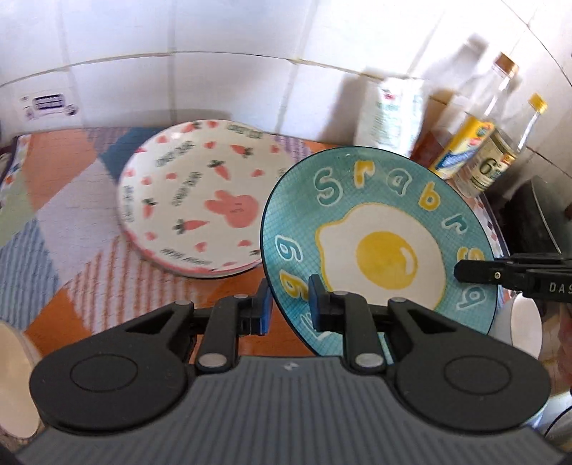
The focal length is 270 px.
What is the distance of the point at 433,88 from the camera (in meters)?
0.315

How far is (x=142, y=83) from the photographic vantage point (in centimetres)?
27.0

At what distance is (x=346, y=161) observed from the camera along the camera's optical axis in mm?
220

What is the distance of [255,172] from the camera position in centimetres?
31.5

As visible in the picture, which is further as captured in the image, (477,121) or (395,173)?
(477,121)

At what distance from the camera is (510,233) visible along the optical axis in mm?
431

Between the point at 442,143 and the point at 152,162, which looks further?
the point at 442,143

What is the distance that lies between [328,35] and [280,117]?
136 millimetres

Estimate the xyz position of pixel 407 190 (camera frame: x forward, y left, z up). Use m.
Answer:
(0.225, -0.107, 0.029)

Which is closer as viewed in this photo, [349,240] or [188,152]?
[349,240]

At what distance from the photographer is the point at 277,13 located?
0.730 ft

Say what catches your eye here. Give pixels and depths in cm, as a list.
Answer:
- white bag (390,114): 30.7 cm
- rabbit-and-carrot plate (193,204): 27.6 cm
- teal fried-egg plate (379,247): 19.9 cm
- table (72,229): 24.1 cm

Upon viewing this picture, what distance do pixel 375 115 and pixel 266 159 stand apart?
5.91 inches

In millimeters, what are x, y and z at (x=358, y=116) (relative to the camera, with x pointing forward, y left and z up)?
(362, -101, 153)

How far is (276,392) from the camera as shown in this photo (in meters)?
0.050

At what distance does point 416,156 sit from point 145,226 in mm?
396

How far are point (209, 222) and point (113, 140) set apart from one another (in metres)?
0.203

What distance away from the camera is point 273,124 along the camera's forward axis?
1.199 feet
